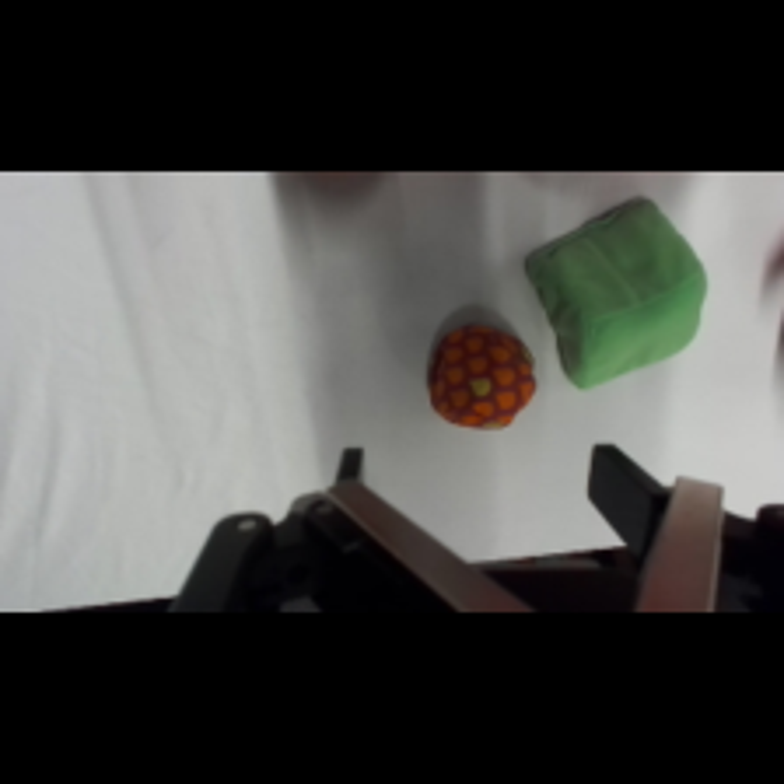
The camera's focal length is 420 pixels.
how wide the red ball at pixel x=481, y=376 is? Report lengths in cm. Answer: Around 6.2 cm across.
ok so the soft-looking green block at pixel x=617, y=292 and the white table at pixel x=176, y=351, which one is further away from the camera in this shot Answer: Farther: the white table
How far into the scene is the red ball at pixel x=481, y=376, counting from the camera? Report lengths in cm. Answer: About 24.4 cm from the camera.
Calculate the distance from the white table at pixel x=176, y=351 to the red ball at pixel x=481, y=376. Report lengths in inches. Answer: approx 8.0 in
